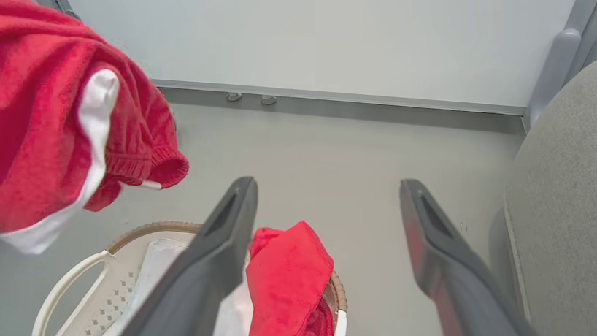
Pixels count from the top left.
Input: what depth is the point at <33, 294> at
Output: 0.578 metres.
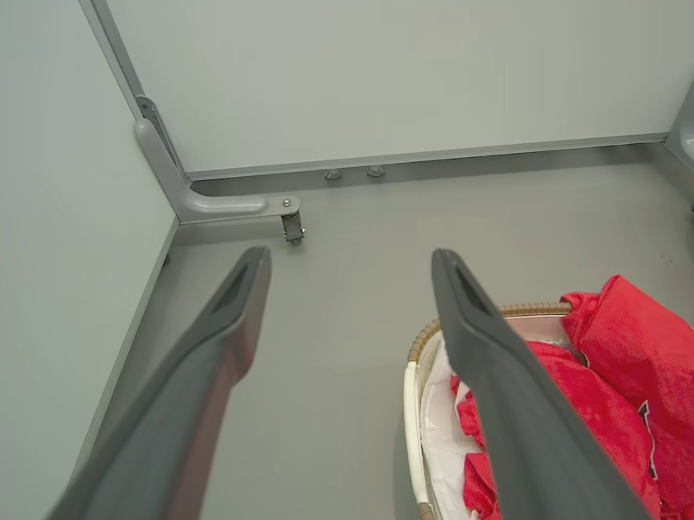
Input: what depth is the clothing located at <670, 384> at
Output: 0.338 metres.
